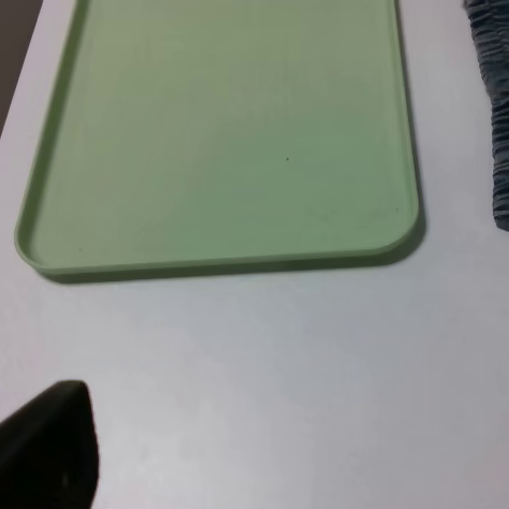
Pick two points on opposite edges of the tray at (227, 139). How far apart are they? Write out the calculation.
Physical span: about 25.4 cm
Edge pixels: (41, 141), (412, 141)
Span in pixels = 412 - 41 = 371 px
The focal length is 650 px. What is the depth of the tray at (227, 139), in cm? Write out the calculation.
Depth = focal length * physical span / span in pixels = 650 * 25.4 / 371 = 44.5 cm
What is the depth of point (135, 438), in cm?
34.3
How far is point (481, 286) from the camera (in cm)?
37.0
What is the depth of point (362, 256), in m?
0.385
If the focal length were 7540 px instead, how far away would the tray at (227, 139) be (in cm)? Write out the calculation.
Depth = focal length * physical span / span in pixels = 7540 * 25.4 / 371 = 516.2 cm
